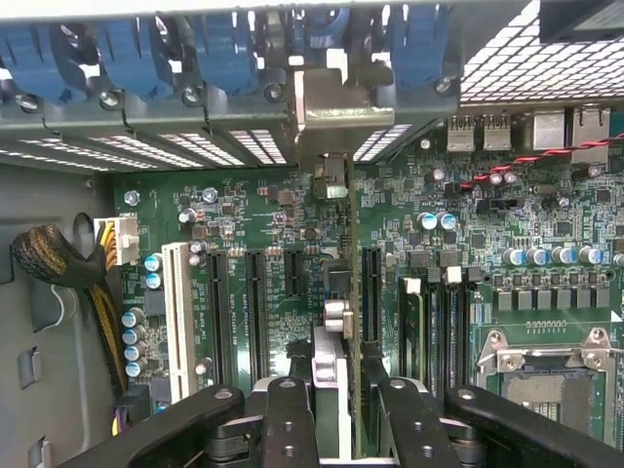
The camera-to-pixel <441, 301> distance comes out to 20.3 cm.
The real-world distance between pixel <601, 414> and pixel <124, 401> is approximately 25.8 cm.
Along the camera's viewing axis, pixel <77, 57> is 8.6 cm out.
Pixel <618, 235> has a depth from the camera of 20.3 cm.
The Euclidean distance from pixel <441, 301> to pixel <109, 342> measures 17.5 cm.
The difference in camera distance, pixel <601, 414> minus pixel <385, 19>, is 12.6 cm.
